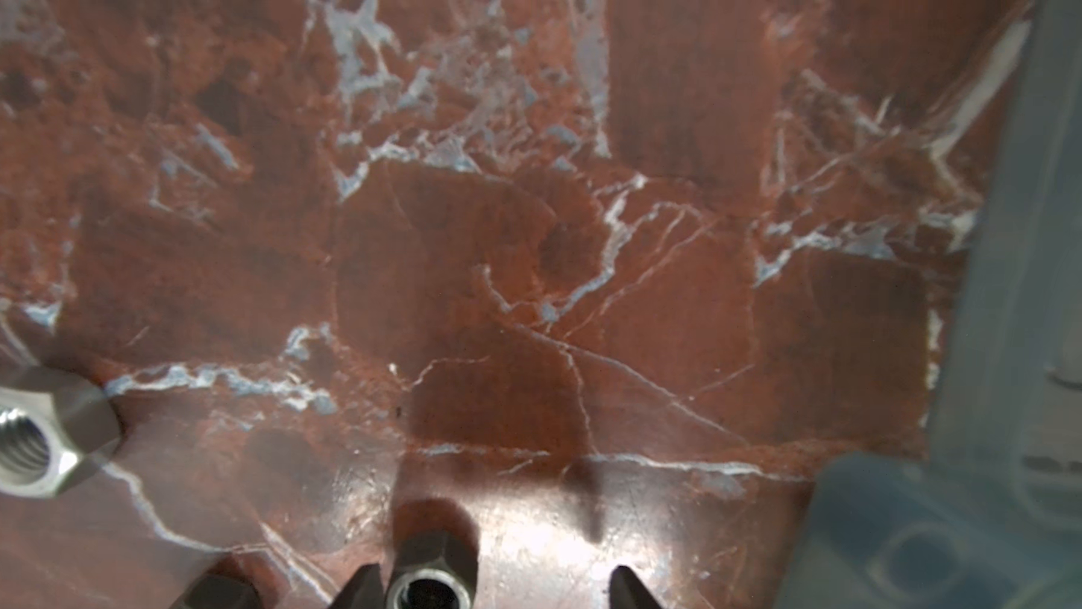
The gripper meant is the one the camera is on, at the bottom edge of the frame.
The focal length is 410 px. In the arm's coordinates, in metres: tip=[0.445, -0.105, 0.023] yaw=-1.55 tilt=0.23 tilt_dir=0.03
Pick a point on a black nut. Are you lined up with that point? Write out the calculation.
Black nut: pixel (431, 596)
Where the gripper would land: (497, 556)
Gap right in the image ~ -0.017 m
Gap up in the image ~ -0.006 m
Image right, in the arm's axes = (cos(yaw), sin(yaw)) = (cos(-1.55), sin(-1.55)) = (0.021, -1.000)
Image up, in the arm's axes = (-sin(yaw), cos(yaw)) = (1.000, 0.021)
Move = gap right * image right + gap up * image up = -0.017 * (0.021, -1.000) + (-0.006) * (1.000, 0.021) = (-0.006, 0.017) m
Goal = tip + move = (0.445, -0.105) + (-0.006, 0.017) = (0.439, -0.088) m
Distance to move = sqrt((-0.006)**2 + 0.017**2) = 0.018 m
Lined up (within 0.02 m)? 0.018 < 0.02, so yes
